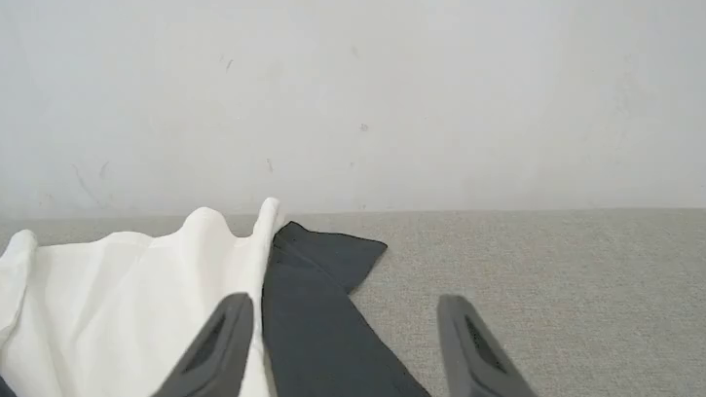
Measured in 3D, the distance from the garment at pixel x=117, y=317 to point x=703, y=386 is 390 millimetres.
Measured from the camera, point x=703, y=386 is 279 millimetres away.
Of point x=173, y=81 and the garment at pixel x=117, y=317, the one in front from the camera's view is the garment at pixel x=117, y=317.
Of point x=564, y=116 and point x=617, y=382, the one farther from the camera is point x=564, y=116.
Of point x=223, y=281 and point x=380, y=148, the camera is farther from point x=380, y=148.
